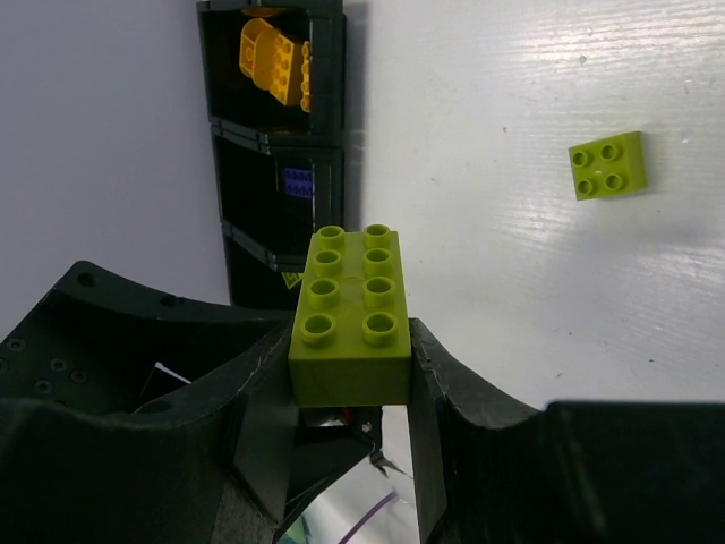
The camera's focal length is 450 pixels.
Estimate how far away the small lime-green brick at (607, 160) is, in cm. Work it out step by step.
True size ≈ 3.1 cm
Opposite edges: (604, 139), (613, 196)
Size in pixels = √((613 - 604)² + (196 - 139)²) = 58 px
Distance = focal length × true size / size in pixels = 450 × 3.1 / 58 = 24.1 cm
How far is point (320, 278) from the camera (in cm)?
14.3
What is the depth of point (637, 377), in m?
0.28
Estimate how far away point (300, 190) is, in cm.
50.9
